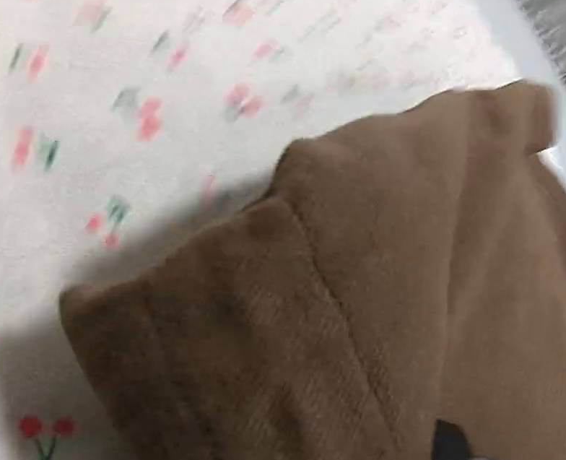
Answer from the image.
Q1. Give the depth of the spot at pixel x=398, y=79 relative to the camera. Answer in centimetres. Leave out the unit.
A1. 27.2

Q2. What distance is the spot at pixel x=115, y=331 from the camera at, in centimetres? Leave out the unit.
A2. 7.7

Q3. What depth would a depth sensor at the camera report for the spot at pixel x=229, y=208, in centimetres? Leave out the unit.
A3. 14.7

